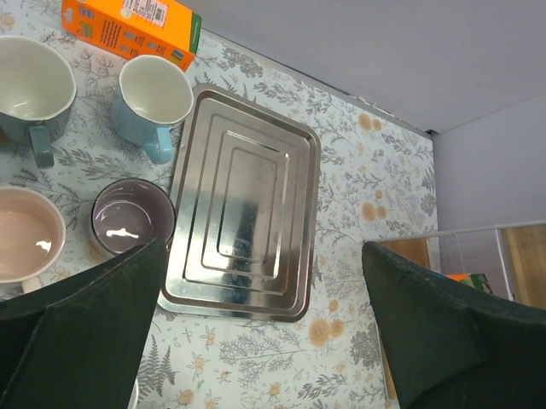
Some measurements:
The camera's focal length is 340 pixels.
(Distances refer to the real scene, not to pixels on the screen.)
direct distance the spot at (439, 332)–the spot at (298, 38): 60.4 cm
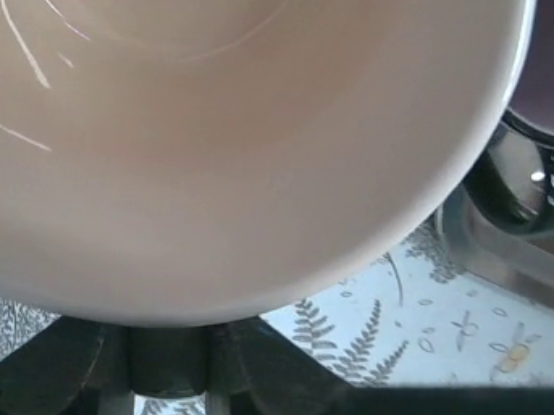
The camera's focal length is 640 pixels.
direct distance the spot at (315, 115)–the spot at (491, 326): 21.8 cm
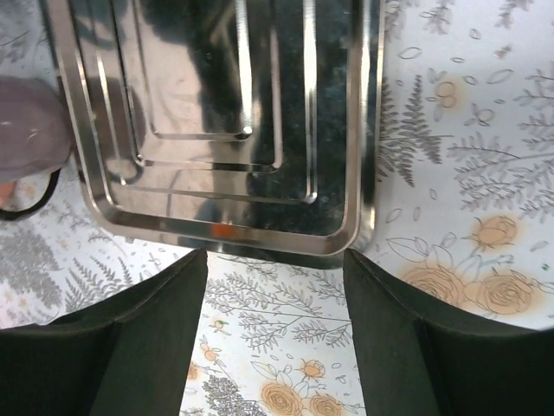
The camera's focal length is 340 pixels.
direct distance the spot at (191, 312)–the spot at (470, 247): 16.3 cm
